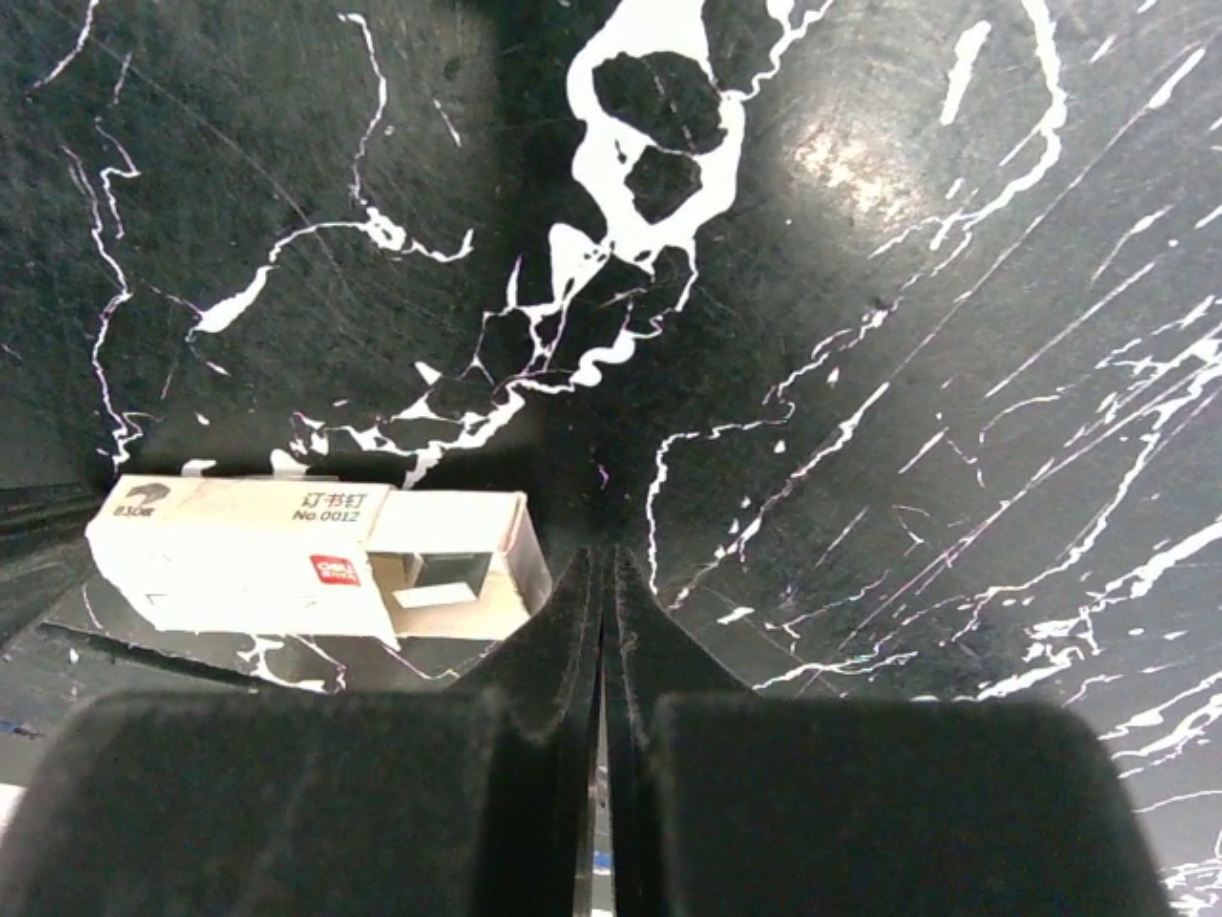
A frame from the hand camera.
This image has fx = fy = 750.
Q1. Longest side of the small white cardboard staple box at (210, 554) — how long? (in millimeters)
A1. ~84 mm

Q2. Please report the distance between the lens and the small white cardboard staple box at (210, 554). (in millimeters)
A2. ~137 mm

